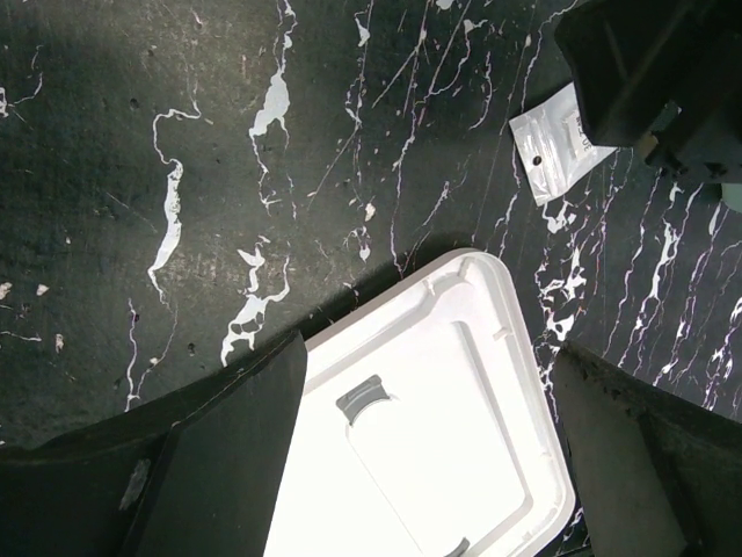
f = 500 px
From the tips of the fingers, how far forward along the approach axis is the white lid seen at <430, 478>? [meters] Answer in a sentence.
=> Measured along the approach axis, the fingertips are short of the white lid seen at <430, 478> by 0.035 metres.
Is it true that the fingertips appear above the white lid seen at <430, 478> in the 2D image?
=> Yes.
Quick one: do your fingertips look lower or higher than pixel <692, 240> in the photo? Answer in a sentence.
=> The fingertips are lower in the photo.
